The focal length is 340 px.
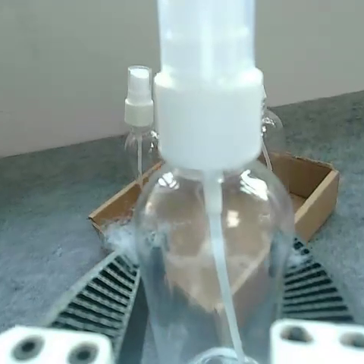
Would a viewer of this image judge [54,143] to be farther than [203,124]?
Yes

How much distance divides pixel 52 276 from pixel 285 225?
0.924 feet

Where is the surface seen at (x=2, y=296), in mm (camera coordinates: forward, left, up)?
(314, 163, -104)

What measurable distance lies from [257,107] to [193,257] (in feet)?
0.124

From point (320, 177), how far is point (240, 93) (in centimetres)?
23.3

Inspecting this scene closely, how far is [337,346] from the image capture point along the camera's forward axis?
0.203 feet

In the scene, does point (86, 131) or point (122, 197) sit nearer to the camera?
point (122, 197)

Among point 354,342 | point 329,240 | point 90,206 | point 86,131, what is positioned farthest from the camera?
point 86,131

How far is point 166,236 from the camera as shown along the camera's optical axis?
83 mm

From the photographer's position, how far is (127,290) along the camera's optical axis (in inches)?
3.62

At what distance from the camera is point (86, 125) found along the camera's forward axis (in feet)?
1.618

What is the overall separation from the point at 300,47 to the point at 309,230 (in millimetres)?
242

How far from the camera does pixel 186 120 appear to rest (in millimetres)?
71

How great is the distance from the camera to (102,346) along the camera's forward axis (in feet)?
0.226

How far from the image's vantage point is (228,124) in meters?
0.071

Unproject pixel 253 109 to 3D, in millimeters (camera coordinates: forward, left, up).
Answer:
(73, -15, 15)

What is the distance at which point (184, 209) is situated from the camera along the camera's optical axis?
80mm
